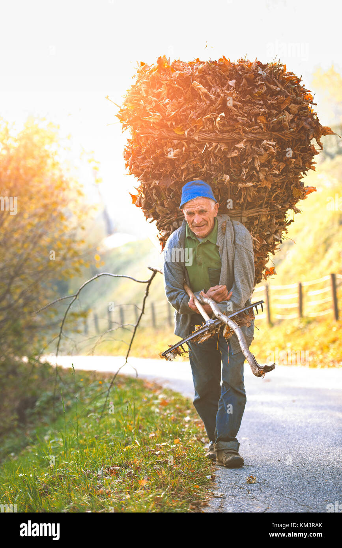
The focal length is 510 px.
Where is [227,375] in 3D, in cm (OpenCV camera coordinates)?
(46, 83, 420)

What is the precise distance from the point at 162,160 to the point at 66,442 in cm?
313

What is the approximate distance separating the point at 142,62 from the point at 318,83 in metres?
43.2

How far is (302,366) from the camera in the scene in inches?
449

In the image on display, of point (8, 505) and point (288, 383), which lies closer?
point (8, 505)

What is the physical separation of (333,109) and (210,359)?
49.0m

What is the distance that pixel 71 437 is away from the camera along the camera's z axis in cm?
562

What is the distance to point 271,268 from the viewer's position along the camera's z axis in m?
4.87

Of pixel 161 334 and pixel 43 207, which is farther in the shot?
pixel 161 334

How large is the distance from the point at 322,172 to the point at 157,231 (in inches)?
1048

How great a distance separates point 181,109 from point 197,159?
0.42 metres

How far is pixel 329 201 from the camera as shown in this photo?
21938 mm

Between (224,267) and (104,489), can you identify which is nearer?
(104,489)

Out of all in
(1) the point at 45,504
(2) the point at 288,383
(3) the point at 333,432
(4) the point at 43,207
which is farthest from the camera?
(4) the point at 43,207

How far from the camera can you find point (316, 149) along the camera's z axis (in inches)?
174

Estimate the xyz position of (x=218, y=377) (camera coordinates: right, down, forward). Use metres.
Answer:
(0.42, 0.92, 4.57)

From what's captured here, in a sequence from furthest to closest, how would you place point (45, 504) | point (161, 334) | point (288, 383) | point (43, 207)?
point (161, 334), point (43, 207), point (288, 383), point (45, 504)

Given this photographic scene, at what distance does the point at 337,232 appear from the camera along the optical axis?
63.5 ft

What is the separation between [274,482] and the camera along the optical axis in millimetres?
3584

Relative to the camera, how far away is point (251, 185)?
14.0 ft

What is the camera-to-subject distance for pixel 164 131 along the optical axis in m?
4.27

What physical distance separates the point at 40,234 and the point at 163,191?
8526 mm

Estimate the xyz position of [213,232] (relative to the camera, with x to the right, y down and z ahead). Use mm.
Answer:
(356, -345, 4262)
